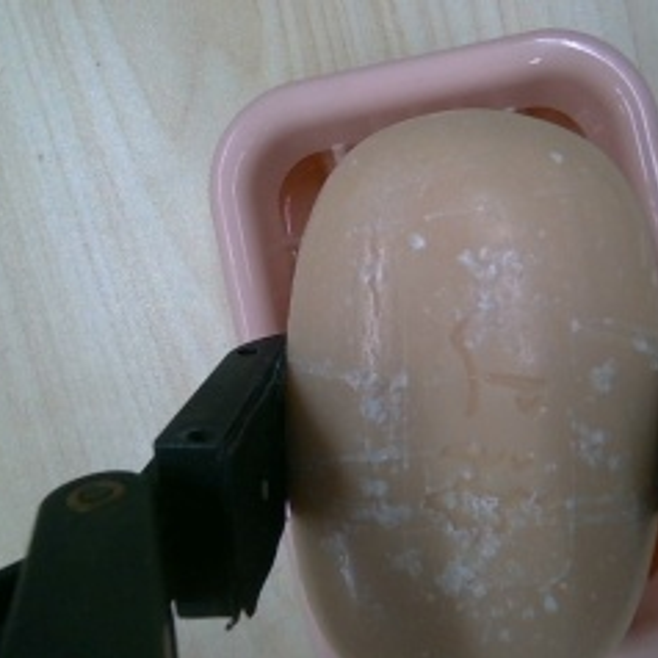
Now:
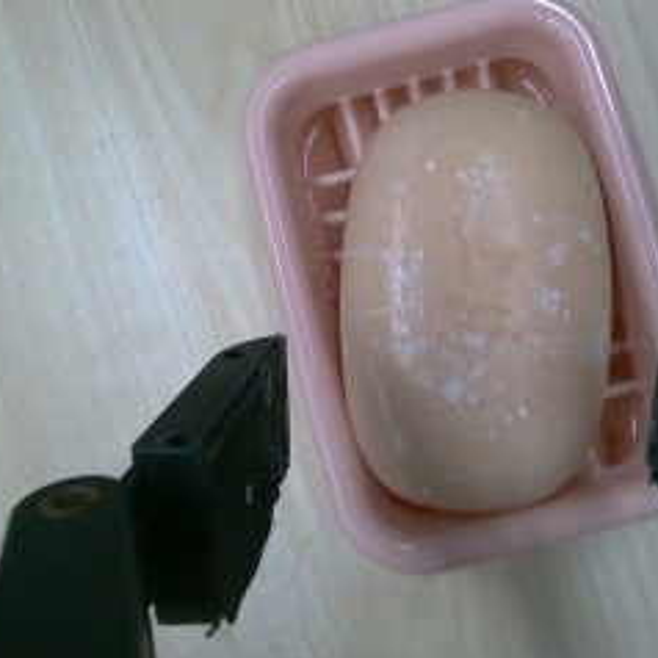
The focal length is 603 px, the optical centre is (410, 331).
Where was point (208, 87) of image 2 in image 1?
[174, 97]
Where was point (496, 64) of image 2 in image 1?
[524, 109]
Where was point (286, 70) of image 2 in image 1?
[267, 110]
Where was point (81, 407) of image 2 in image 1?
[11, 469]
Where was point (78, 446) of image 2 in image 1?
[7, 513]
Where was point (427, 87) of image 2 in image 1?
hidden
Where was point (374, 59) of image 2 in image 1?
[378, 103]
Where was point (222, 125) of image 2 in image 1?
[189, 147]
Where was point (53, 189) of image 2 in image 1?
out of view
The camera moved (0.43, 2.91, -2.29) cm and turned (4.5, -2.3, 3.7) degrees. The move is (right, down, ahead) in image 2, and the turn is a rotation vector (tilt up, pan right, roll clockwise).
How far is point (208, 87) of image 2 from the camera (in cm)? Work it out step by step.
Match in image 1: (174, 97)
Lens distortion: small
Corrected for the turn = (174, 97) rotated by (-4.5, 2.3, -3.7) degrees = (195, 167)
Shift in y = 167 − 87 = 80 px
Pixels from centre = 167 − 331 = -164 px
Depth = (focal length × move down − pixels from centre × move ahead) ÷ shift = (603 × 2.91 − (-164) × (-2.29)) ÷ 80 = (1754.73 − 375.56) ÷ 80 = 1379.17 ÷ 80 = 17.2 cm
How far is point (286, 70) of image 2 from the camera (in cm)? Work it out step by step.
Match in image 1: (267, 110)
Lens distortion: small
Corrected for the turn = (267, 110) rotated by (-4.5, 2.3, -3.7) degrees = (284, 172)
Shift in y = 172 − 70 = 102 px
Pixels from centre = 172 − 331 = -159 px
Depth = (focal length × move down − pixels from centre × move ahead) ÷ shift = (603 × 2.91 − (-159) × (-2.29)) ÷ 102 = (1754.73 − 364.11) ÷ 102 = 1390.62 ÷ 102 = 13.6 cm
